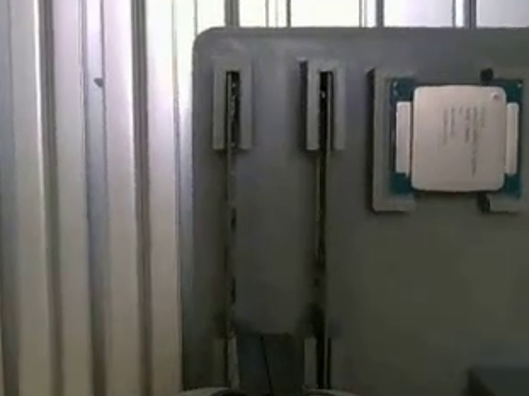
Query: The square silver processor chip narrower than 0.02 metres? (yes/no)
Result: no
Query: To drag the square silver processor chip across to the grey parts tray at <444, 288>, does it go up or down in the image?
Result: down
